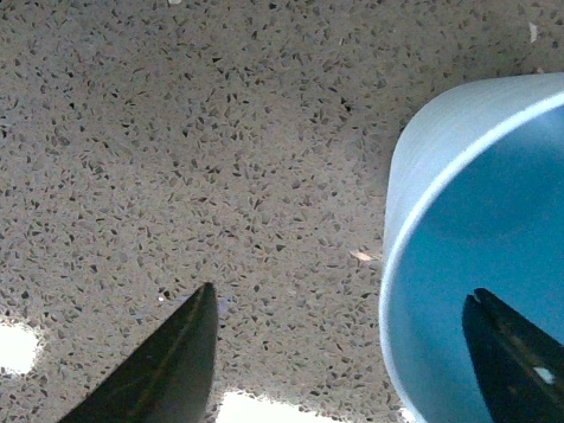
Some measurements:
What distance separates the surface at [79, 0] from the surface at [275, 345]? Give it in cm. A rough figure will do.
13
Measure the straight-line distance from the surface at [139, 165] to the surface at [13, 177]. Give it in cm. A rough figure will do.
4
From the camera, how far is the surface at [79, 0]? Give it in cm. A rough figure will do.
15
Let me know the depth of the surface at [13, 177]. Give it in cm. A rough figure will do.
16
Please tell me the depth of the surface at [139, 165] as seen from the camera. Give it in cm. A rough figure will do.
16
